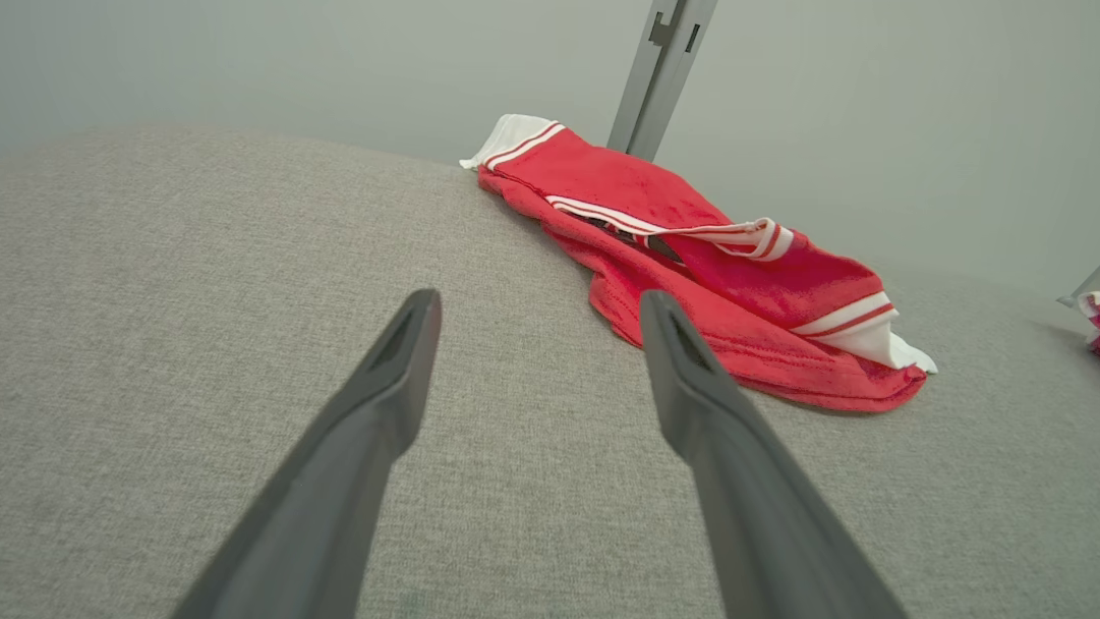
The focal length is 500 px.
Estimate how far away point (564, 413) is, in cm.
22.6
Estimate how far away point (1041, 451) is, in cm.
28.1
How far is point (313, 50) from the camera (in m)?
0.628
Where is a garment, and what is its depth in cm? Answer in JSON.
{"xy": [785, 303], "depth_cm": 28.5}
